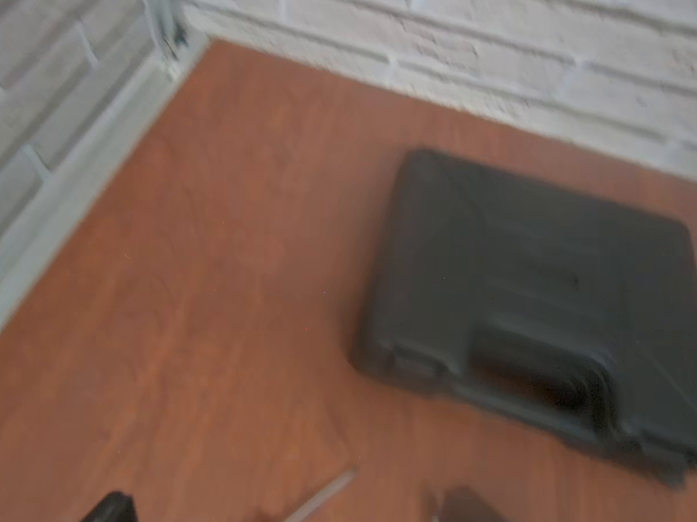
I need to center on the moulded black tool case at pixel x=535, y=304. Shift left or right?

Right, no doubt.

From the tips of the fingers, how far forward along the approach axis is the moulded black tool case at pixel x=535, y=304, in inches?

The moulded black tool case at pixel x=535, y=304: 6.8 inches.

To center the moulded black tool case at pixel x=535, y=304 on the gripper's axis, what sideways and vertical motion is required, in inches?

To line the gripper up with the moulded black tool case at pixel x=535, y=304 in its own frame, it should move 6.7 inches to the right and 1.9 inches down.

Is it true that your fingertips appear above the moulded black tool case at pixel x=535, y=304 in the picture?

No.

